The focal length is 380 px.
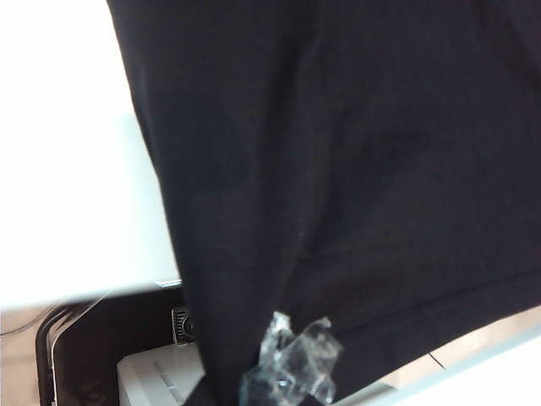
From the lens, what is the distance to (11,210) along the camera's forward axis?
16.6 centimetres

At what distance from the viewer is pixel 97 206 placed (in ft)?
0.60

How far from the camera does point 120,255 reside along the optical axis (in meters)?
0.19

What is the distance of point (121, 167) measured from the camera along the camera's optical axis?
0.19m

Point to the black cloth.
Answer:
[338,169]

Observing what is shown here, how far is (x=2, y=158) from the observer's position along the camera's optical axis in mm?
163

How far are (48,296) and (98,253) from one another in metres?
0.03

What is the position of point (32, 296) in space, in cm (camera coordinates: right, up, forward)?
(-10.9, -4.1, 17.1)

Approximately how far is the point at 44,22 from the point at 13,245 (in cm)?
9.8

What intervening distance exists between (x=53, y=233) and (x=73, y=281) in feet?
0.08

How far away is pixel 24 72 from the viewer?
6.51 inches

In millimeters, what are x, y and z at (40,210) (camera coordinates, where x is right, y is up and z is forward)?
(-106, -3, 172)

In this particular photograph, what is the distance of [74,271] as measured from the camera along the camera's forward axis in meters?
0.18

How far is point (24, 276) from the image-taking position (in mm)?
170
